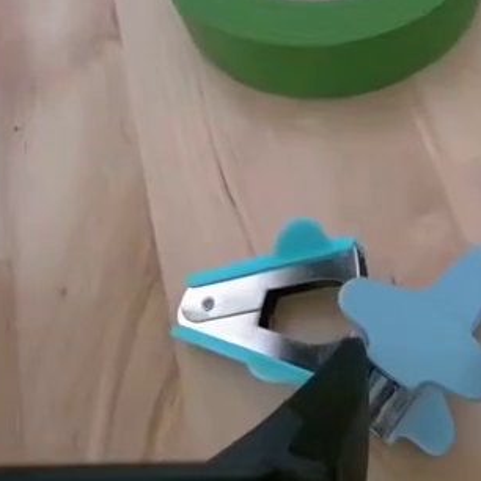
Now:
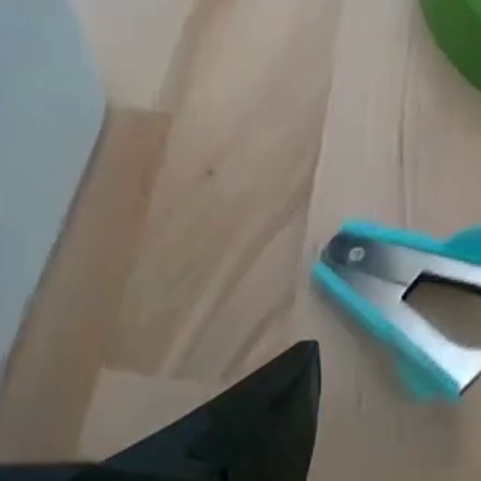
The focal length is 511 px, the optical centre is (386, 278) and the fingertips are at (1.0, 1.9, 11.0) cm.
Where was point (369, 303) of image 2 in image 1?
[234, 343]
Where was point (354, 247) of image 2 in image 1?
[203, 298]
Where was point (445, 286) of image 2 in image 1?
[297, 293]
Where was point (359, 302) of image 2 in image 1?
[225, 347]
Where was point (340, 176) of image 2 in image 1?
[179, 238]
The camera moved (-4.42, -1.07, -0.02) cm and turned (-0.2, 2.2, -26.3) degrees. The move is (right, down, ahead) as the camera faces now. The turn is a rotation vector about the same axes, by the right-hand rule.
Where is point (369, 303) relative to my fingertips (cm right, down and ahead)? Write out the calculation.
Same point in image 1: (234, 343)
Lens distortion: small
With the camera's turn undone = (234, 343) rotated by (0.2, -2.2, 26.3) degrees = (200, 263)
Disparity in x = 200 - 369 = -169 px
Pixels from centre = 200 - 386 = -186 px
Depth = (focal length · move right - pixels from centre · move ahead) / disparity = (511 · (-4.42) - (-186) · (-0.02)) / (-169) = (-2258.62 - 3.72) / (-169) = -2262.34 / (-169) = 13.4 cm
Right of the camera = (x - centre x) · depth / focal length = (369 - 386) · 13.4 / 511 = -0.4 cm
Down from the camera = (y - centre y) · depth / focal length = (303 - 278) · 13.4 / 511 = 0.7 cm
From the fingertips = (right, down, depth) - fingertips = (-0.4, 0.7, 13.4) - (1.0, 1.9, 11.0) = (-1.4, -1.2, 2.4) cm
Between the fingers? no
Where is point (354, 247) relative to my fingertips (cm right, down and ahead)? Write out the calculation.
Same point in image 1: (203, 298)
Lens distortion: small
With the camera's turn undone = (203, 298) rotated by (0.2, -2.2, 26.3) degrees = (192, 208)
Disparity in x = 192 - 354 = -162 px
Pixels from centre = 192 - 386 = -194 px
Depth = (focal length · move right - pixels from centre · move ahead) / disparity = (511 · (-4.42) - (-194) · (-0.02)) / (-162) = (-2258.62 - 3.88) / (-162) = -2262.5 / (-162) = 14.0 cm
Right of the camera = (x - centre x) · depth / focal length = (354 - 386) · 14.0 / 511 = -0.9 cm
Down from the camera = (y - centre y) · depth / focal length = (247 - 278) · 14.0 / 511 = -0.8 cm
From the fingertips = (right, down, depth) - fingertips = (-0.9, -0.8, 14.0) - (1.0, 1.9, 11.0) = (-1.9, -2.7, 3.0) cm
Between the fingers? no
